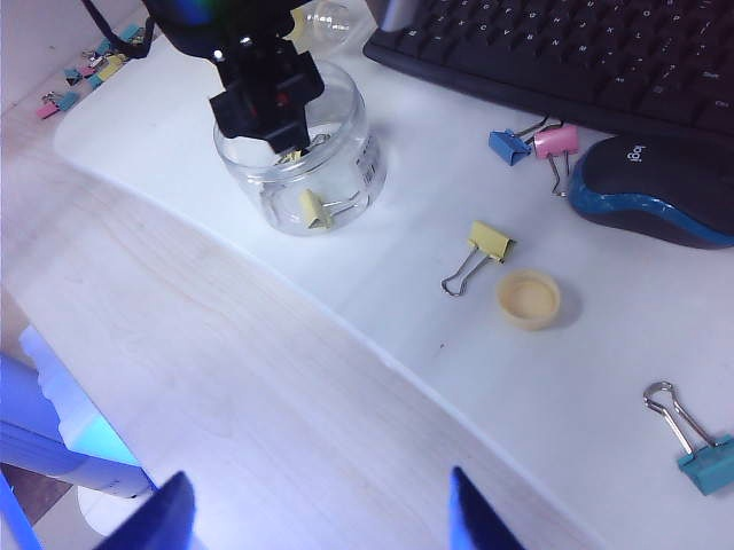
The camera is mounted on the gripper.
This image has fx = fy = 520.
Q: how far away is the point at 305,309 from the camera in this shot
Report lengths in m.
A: 0.403 m
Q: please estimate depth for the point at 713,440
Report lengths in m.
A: 0.232 m
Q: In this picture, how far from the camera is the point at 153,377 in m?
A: 0.408 m
